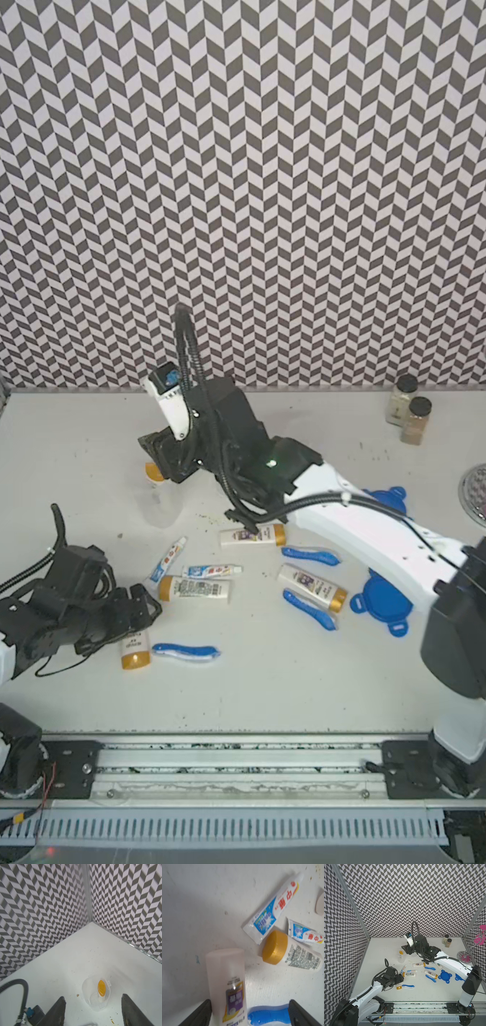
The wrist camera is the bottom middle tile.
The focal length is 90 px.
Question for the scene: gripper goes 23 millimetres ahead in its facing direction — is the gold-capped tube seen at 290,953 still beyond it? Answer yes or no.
yes
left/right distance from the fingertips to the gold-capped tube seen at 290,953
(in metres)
right: 0.063
